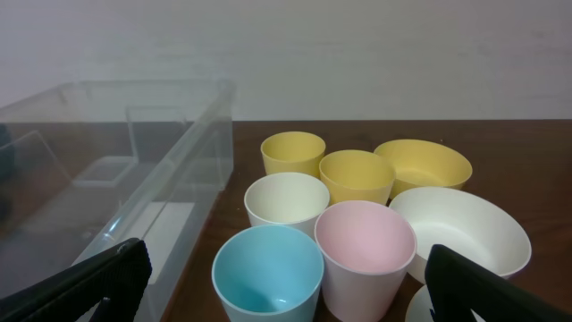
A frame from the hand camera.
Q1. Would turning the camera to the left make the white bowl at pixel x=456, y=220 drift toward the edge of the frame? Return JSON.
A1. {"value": "yes"}

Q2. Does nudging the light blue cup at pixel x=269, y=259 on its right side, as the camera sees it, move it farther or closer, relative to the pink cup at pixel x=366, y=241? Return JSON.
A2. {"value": "farther"}

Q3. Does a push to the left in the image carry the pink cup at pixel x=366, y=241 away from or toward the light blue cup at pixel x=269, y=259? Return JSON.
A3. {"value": "toward"}

